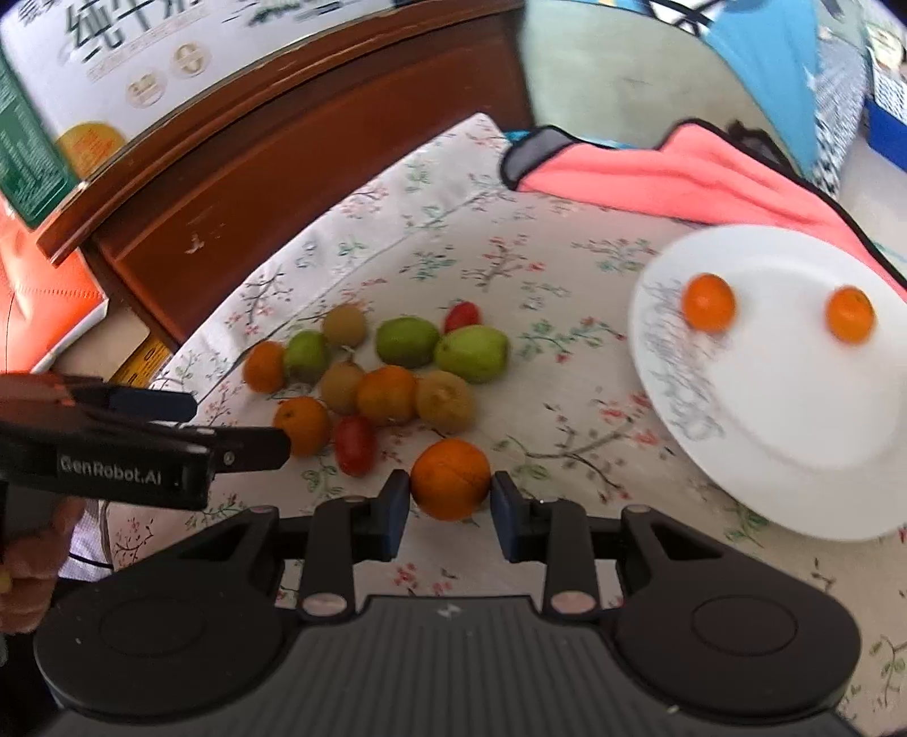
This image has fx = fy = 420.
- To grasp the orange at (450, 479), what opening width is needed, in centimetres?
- 2.6 centimetres
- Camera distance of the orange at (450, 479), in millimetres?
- 134 millimetres
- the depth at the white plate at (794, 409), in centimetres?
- 15.0 centimetres
